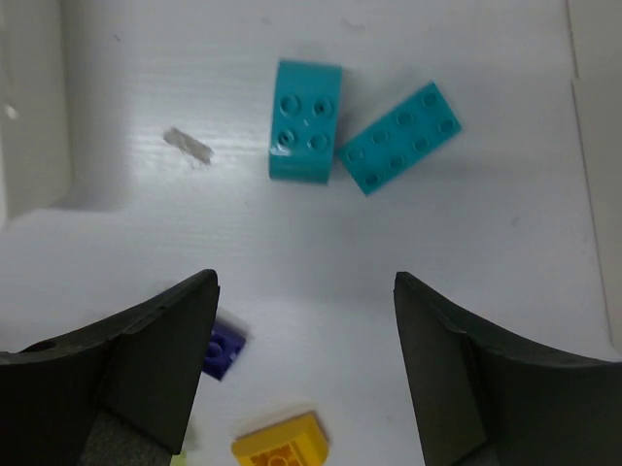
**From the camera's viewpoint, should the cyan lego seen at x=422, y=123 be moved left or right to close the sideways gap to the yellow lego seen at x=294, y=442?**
Left.

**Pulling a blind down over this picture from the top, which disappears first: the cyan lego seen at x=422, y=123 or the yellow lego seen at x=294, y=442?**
The cyan lego.

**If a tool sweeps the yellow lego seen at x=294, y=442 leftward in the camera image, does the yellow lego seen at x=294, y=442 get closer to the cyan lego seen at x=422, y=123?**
No.

